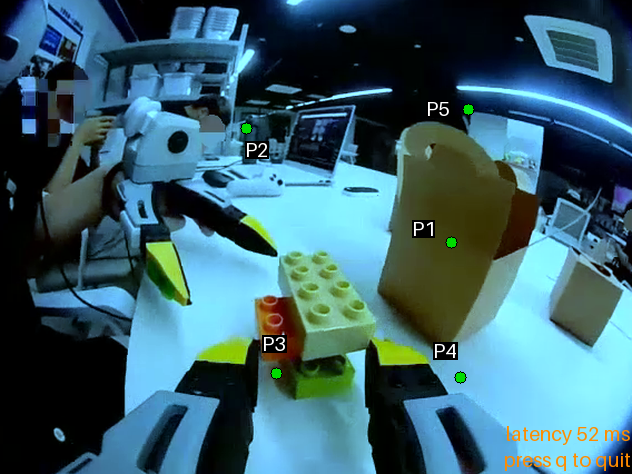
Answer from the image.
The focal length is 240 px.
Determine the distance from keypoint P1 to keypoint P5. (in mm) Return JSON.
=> {"result_mm": 5835}
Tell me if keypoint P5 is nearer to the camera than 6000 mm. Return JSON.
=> {"result": true}
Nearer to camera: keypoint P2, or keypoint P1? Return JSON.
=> {"result": "keypoint P1"}
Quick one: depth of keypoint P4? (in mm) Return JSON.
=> {"result_mm": 121}
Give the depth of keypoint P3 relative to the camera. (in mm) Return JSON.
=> {"result_mm": 124}
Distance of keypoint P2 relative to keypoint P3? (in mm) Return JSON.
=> {"result_mm": 1070}
